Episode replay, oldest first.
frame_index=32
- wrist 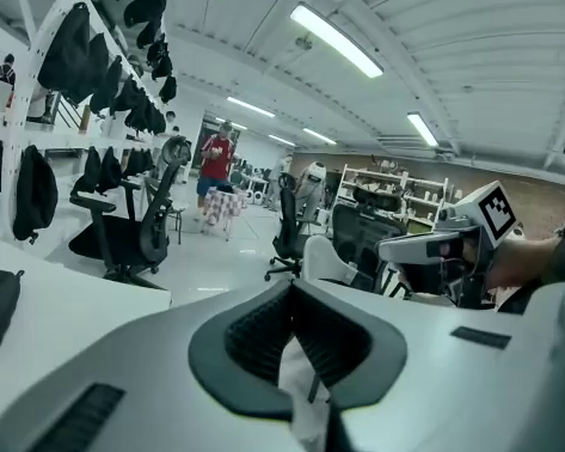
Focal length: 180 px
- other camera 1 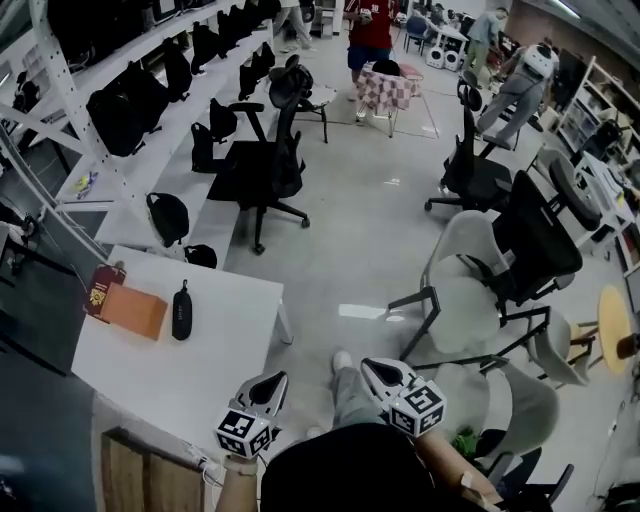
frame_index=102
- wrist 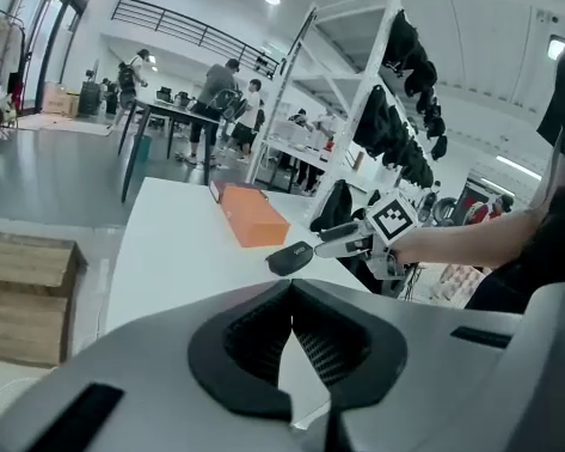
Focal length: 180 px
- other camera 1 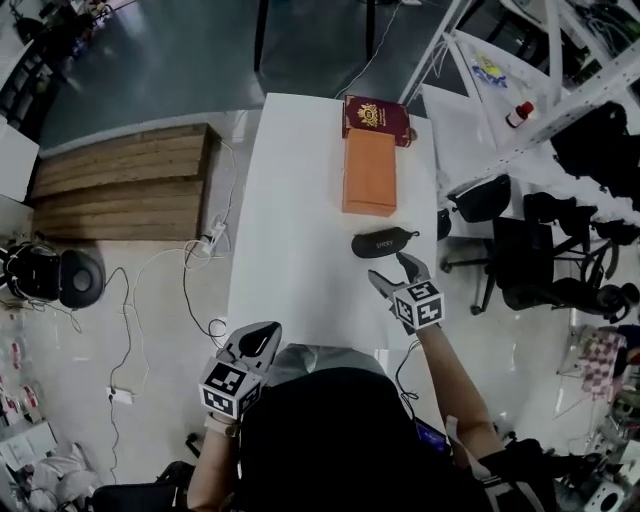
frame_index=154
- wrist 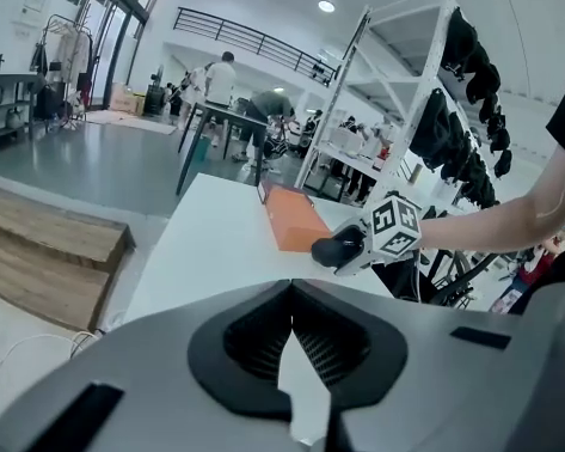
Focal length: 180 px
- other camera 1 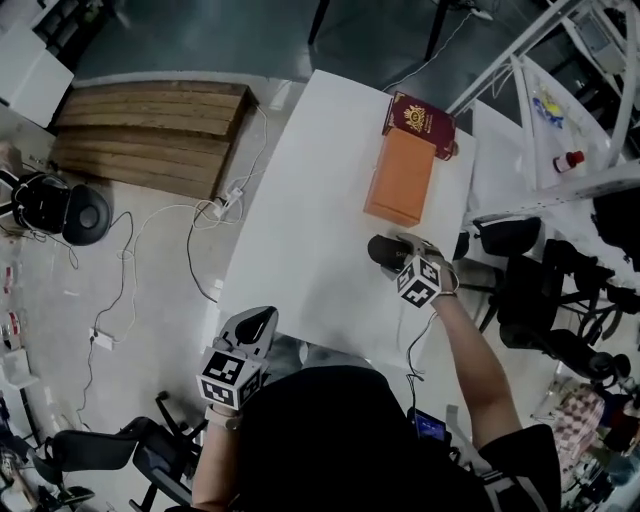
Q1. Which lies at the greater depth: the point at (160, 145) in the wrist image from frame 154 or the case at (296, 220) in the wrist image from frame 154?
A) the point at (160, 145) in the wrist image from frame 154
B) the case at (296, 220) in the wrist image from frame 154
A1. A

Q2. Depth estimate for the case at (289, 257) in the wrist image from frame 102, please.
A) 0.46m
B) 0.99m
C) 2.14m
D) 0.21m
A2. A

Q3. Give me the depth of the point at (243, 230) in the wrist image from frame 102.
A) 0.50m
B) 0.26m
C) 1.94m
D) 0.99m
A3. A

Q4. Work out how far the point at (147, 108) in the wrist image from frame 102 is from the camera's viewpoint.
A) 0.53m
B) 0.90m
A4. B

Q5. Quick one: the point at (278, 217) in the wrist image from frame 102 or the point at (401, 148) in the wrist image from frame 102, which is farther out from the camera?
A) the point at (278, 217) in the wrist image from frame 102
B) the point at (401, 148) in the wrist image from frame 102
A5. B

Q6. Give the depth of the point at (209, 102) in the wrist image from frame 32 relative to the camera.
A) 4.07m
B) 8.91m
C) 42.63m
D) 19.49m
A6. A

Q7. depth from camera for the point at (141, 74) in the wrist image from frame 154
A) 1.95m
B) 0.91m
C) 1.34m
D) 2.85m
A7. D

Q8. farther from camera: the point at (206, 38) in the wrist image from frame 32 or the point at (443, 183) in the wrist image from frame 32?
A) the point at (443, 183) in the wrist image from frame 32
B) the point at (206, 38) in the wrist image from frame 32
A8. A

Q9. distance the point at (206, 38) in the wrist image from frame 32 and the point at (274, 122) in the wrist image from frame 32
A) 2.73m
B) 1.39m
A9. A

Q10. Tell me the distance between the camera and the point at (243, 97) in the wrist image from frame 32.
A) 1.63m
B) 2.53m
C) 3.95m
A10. C

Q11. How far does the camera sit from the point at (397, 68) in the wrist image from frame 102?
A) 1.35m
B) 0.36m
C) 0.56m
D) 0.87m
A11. C

